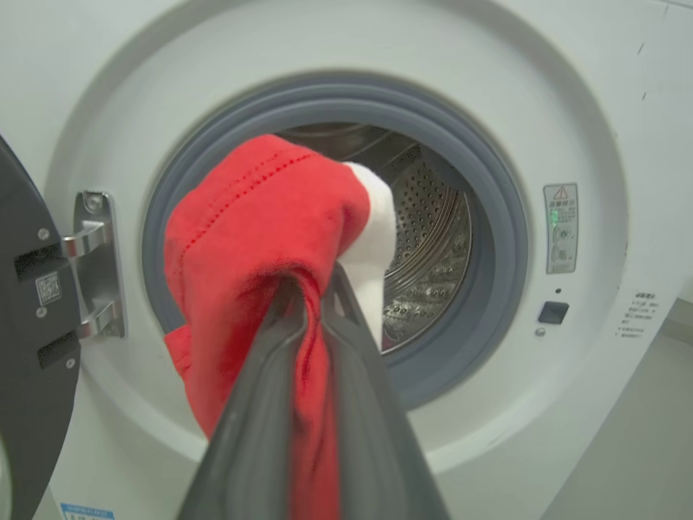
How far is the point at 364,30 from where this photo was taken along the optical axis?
0.788 ft

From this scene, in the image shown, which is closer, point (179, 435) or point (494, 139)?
point (494, 139)

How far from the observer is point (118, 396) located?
1.174 ft

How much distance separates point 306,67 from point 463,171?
0.467ft

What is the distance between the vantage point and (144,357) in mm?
356

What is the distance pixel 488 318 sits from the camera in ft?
1.148

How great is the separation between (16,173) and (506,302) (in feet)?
1.285

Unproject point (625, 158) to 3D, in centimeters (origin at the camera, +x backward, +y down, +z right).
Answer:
(-27.0, -7.5, 20.6)

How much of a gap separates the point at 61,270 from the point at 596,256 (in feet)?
1.436

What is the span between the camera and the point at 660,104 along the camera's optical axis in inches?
10.03

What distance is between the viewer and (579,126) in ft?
0.888

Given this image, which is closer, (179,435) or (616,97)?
(616,97)

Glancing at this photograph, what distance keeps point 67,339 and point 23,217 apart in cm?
11.3

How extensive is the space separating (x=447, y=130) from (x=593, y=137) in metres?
0.109

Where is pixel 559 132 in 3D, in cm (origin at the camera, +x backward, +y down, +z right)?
(-27.6, -9.7, 16.1)

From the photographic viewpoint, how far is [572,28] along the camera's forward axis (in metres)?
0.233

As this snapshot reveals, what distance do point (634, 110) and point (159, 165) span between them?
355 mm

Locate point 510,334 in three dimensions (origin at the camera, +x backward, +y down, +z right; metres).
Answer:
(-0.362, 0.073, 0.160)

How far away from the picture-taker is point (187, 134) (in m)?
0.266

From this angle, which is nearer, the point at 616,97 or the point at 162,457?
the point at 616,97

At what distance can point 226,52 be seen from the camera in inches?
9.53
